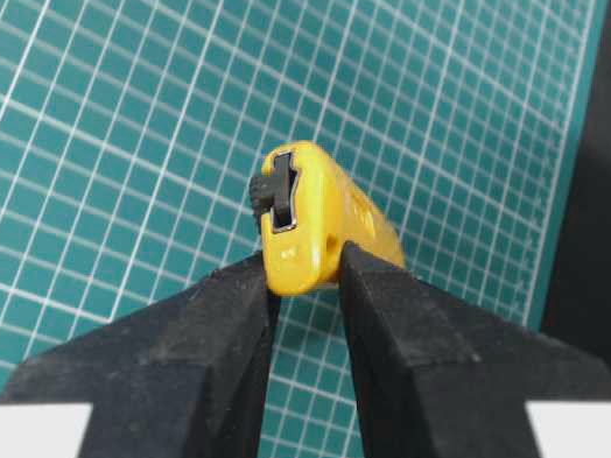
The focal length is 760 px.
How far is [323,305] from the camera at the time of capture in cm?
26.2

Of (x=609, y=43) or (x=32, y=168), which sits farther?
(x=609, y=43)

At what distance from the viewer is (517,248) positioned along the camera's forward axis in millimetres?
318

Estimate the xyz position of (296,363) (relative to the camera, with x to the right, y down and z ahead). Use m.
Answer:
(-0.003, 0.045, 0.255)

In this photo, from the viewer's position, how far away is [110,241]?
22.1cm

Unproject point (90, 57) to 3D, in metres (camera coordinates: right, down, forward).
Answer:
(-0.063, -0.050, 0.220)

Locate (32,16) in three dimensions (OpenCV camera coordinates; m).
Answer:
(-0.076, -0.059, 0.212)

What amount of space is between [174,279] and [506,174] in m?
0.152

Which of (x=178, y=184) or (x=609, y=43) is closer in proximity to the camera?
(x=178, y=184)

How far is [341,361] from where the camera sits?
0.869 ft

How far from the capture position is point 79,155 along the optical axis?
218 mm

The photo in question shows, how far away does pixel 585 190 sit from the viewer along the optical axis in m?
0.348

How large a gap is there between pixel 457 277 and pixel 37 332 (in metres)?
0.162

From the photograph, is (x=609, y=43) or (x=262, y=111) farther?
(x=609, y=43)

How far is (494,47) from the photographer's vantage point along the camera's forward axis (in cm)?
30.9

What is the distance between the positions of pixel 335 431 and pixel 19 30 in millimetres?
163

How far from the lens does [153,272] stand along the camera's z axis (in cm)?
22.8

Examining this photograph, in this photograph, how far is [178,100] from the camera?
0.236 metres

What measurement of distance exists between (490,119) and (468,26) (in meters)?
0.038

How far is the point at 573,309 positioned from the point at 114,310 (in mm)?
214

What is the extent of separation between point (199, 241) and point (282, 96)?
0.058m
